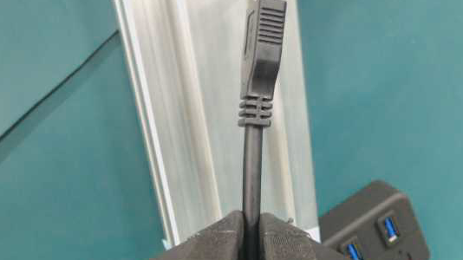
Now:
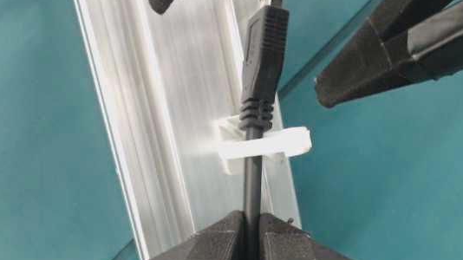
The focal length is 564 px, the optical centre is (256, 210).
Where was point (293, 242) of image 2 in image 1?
on the gripper
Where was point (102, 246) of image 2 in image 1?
[86, 36]
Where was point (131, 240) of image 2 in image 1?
[117, 33]
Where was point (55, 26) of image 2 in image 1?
out of view
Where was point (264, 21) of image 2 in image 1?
moved
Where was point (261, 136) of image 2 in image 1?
moved
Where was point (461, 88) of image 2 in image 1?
out of view
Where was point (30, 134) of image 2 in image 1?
out of view
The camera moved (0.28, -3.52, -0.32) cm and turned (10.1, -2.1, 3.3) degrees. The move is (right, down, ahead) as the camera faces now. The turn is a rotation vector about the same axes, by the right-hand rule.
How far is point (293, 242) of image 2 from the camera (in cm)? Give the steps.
In image 1: it moves with the camera, so can't triangulate
Depth ≈ 12.6 cm
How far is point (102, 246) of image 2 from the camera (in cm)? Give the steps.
In image 1: (86, 36)
Lens distortion: small
Without the rotation = (86, 36) rotated by (-10.1, 2.1, -3.3) degrees = (107, 150)
Disparity in y = 150 − 246 = -96 px
Pixels from centre = 150 − 210 = -60 px
Depth = (focal length × move down − pixels from centre × move ahead) / disparity = (564 × (-3.52) − (-60) × (-0.32)) / (-96) = (-1985.28 − 19.2) / (-96) = -2004.48 / (-96) = 20.9 cm
